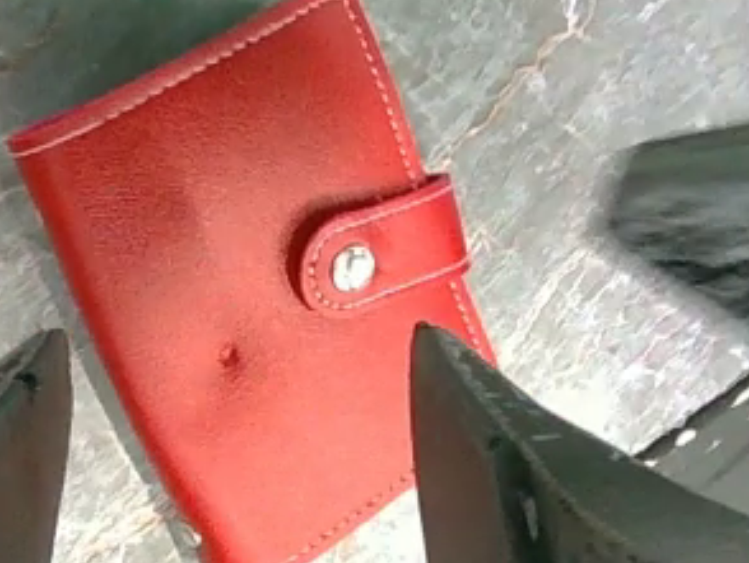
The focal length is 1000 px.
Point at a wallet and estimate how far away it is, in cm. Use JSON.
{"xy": [256, 240], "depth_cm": 19.3}
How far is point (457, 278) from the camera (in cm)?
21.5
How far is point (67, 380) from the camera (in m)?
0.145
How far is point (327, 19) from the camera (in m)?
0.194
